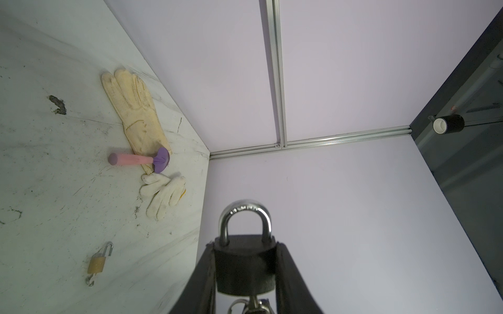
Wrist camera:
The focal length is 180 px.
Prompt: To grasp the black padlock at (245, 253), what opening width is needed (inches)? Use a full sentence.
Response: The span of the black padlock at (245, 253) from edge to edge is 1.2 inches.

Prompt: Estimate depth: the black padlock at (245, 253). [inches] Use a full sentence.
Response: Looking through the camera, the black padlock at (245, 253) is about 3.4 inches away.

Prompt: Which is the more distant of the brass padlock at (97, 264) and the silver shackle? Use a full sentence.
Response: Measured from the camera, the farther of the brass padlock at (97, 264) and the silver shackle is the brass padlock.

